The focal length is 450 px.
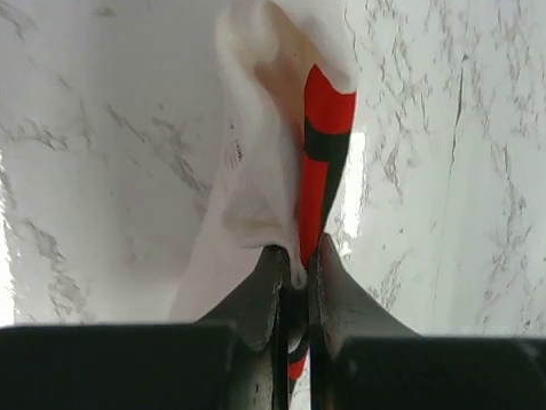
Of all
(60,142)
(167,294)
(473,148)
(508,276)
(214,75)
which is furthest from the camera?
(508,276)

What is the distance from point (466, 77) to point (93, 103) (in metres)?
0.309

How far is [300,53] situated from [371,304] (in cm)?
6.8

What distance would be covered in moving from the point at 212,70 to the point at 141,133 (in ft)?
0.202

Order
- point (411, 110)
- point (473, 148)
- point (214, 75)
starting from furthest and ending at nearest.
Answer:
point (473, 148), point (411, 110), point (214, 75)

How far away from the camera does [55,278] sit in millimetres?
290

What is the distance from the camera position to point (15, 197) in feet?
0.882

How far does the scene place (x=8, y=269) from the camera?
278 mm

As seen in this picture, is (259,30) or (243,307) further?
(259,30)

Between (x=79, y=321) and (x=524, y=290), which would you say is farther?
(x=524, y=290)

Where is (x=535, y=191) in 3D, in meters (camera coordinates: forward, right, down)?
(0.470, 0.288, -0.014)

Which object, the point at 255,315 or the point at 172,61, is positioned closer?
the point at 255,315

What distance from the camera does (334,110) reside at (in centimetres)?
11.7

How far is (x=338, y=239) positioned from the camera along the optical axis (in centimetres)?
37.3

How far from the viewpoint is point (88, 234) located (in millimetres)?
291

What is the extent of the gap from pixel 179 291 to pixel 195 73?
144 mm

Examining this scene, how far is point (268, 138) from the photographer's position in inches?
4.85

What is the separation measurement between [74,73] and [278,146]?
191 mm

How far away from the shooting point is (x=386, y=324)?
0.074m

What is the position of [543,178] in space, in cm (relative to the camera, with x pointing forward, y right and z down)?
(47.0, 29.8, -2.9)

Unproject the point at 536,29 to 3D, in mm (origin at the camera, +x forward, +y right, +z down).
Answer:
(410, 257, -172)

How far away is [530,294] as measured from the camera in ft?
1.685

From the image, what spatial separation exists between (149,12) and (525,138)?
15.00 inches
